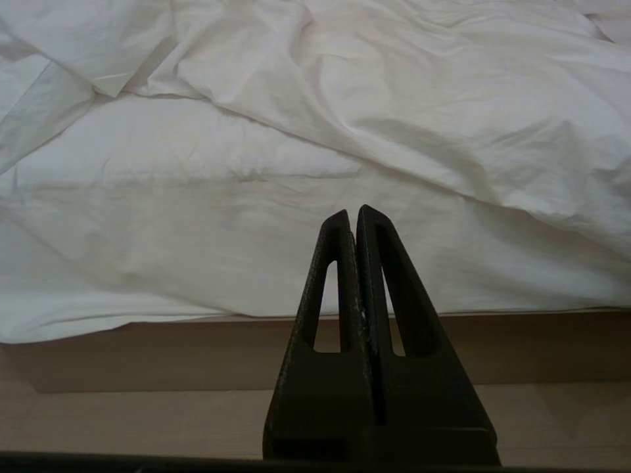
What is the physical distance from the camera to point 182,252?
1.794 feet

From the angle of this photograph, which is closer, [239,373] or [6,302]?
[6,302]

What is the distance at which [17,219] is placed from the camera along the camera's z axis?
53.6cm

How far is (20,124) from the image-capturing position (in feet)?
1.605

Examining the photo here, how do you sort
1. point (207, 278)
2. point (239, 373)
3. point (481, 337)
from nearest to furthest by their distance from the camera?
1. point (207, 278)
2. point (481, 337)
3. point (239, 373)

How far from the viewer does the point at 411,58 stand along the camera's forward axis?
528 mm

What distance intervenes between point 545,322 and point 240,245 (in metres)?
0.504

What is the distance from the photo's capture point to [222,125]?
0.518 m

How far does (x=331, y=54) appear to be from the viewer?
0.529 m

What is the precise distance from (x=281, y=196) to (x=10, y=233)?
36.1 centimetres

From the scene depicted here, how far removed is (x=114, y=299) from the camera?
597mm

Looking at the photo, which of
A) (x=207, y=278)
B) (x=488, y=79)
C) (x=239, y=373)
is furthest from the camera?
(x=239, y=373)

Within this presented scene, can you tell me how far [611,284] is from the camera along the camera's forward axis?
21.86 inches

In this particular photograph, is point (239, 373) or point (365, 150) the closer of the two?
point (365, 150)

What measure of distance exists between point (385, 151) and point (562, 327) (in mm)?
463

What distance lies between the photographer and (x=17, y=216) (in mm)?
531

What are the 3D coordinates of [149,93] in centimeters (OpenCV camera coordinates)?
(-21.3, -18.4, 55.2)

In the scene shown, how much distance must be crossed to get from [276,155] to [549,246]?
35.3cm

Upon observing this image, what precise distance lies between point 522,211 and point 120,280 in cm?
52.0

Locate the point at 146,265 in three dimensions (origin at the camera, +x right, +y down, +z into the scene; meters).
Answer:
(-0.219, 0.038, 0.557)

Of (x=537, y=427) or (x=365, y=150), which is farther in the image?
(x=537, y=427)

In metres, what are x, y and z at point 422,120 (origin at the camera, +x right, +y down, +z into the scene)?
(0.115, -0.125, 0.462)

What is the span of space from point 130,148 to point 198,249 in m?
0.144
